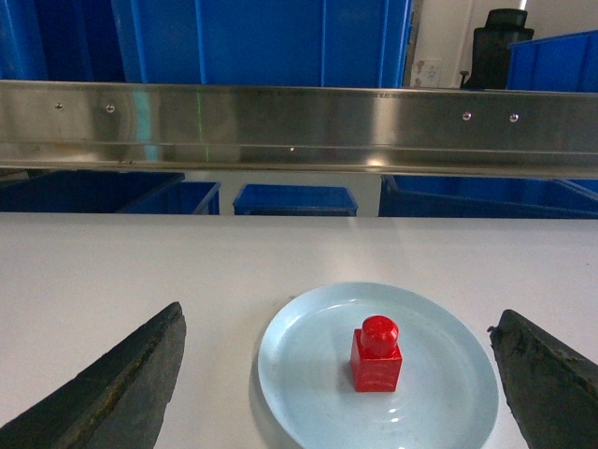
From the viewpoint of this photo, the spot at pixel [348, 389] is 295 mm away.
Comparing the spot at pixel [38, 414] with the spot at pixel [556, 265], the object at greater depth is the spot at pixel [556, 265].
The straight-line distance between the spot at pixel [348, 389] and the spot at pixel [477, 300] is 194 mm.
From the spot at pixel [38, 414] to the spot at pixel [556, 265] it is 543 mm.
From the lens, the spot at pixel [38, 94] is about 424 mm away.
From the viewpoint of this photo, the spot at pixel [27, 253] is 444 mm away.
